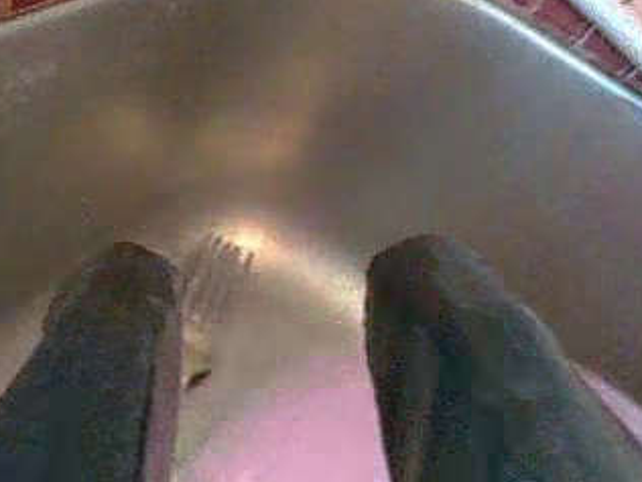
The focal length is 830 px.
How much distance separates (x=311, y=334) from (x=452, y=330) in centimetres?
25.4

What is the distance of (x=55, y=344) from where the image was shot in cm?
6.9

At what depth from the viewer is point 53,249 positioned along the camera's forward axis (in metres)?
0.253

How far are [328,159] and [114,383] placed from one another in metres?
0.241

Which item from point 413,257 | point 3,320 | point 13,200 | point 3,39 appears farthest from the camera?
point 3,320

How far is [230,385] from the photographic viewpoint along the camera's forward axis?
0.310 meters

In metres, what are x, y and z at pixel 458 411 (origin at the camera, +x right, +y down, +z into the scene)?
(0.011, 0.014, 0.070)

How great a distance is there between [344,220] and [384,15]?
3.15 inches

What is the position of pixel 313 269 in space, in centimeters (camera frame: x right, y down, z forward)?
(-0.4, 1.1, 32.7)

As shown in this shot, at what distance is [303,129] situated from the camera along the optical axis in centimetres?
29.2

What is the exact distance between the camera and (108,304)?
75 mm

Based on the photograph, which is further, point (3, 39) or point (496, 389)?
point (3, 39)

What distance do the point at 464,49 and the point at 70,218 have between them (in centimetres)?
14.0

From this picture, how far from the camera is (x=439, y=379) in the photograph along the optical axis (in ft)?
0.245

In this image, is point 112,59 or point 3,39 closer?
point 3,39

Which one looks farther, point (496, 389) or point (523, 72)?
point (523, 72)

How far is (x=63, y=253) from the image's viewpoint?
26.0cm

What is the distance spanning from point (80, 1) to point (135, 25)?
25 mm

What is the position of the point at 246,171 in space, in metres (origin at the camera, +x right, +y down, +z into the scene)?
(-0.028, -0.026, 0.300)

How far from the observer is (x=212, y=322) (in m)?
0.317

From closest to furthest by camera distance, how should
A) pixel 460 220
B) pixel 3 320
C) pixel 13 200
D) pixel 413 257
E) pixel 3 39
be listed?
pixel 413 257 → pixel 3 39 → pixel 13 200 → pixel 3 320 → pixel 460 220

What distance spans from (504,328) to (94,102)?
0.173 meters

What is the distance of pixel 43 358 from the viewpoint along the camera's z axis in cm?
6.8
